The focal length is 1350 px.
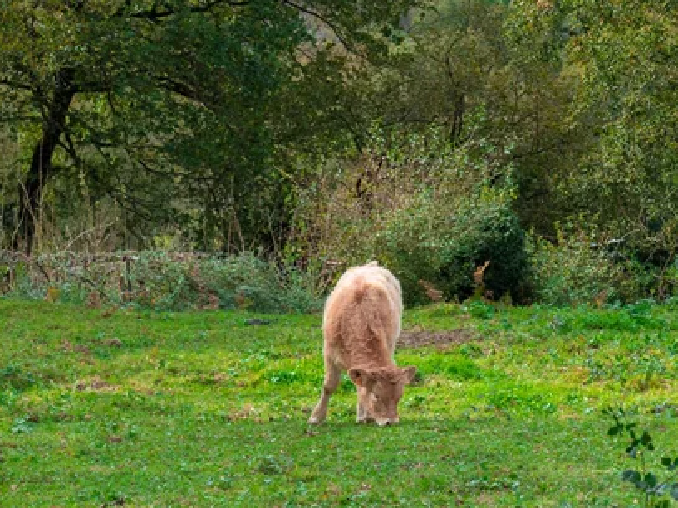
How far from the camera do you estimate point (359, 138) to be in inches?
1358

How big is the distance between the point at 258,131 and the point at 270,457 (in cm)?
1938

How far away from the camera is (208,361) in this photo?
20.3 m

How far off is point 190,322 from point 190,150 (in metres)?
8.05

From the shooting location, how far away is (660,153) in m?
25.8

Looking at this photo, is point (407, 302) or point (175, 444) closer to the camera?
point (175, 444)

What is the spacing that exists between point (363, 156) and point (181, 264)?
5.55 m

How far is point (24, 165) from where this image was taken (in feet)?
122

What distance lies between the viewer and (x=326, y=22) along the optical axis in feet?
108

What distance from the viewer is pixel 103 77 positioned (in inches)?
1211

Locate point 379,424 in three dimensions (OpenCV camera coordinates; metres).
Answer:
(0.44, 1.82, 14.43)

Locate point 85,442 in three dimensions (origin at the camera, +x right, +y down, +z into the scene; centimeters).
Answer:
(-262, 195, 1404)

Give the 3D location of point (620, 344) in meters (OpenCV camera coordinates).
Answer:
(4.10, 1.32, 19.47)

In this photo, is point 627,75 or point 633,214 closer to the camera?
point 627,75

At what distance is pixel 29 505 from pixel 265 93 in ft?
67.3

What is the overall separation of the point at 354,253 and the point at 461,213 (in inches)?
93.1

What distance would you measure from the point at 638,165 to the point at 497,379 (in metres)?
9.74

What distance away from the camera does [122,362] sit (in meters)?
20.2

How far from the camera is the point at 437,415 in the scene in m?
15.7

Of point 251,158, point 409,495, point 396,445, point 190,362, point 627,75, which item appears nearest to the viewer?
point 409,495

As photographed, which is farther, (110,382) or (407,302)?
(407,302)

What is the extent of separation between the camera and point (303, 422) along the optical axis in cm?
1515

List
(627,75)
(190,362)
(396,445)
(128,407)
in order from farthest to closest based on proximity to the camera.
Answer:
(627,75) > (190,362) > (128,407) > (396,445)
